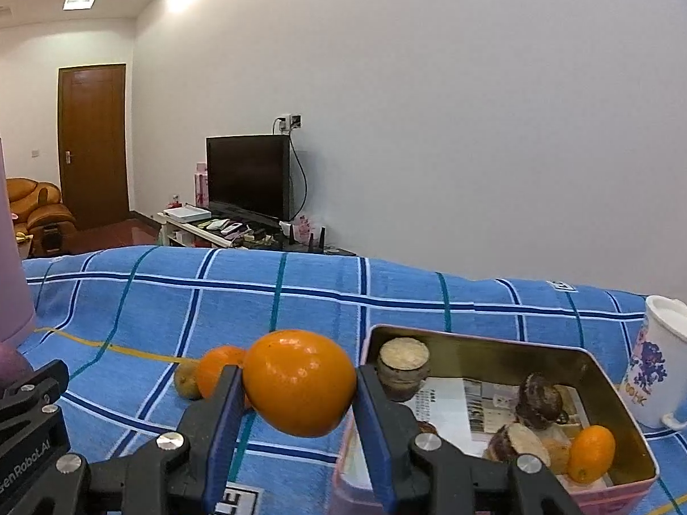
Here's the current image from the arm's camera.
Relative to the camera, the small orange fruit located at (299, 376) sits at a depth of 10 centimeters.
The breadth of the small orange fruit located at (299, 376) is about 4 centimeters.
